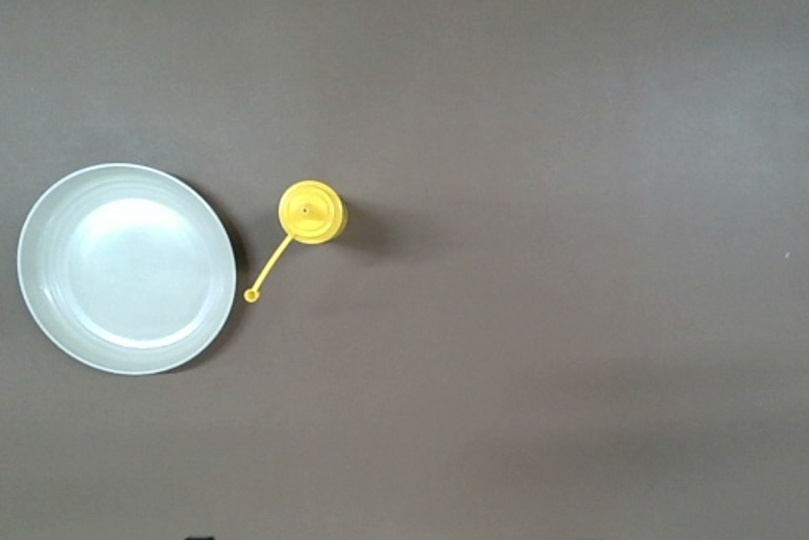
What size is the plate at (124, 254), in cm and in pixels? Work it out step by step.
Physical span ≈ 19.8 cm
Opposite edges: (18, 269), (235, 269)
Apparent span = 235 - 18 = 217 px
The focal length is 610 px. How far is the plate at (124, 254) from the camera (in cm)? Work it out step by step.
Depth = focal length × physical span / apparent span = 610 × 19.8 / 217 = 55.7 cm
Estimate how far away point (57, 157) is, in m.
0.574
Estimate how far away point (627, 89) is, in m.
0.603
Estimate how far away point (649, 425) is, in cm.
66.2
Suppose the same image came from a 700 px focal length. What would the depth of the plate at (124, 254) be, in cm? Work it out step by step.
Depth = focal length × physical span / apparent span = 700 × 19.8 / 217 = 63.9 cm
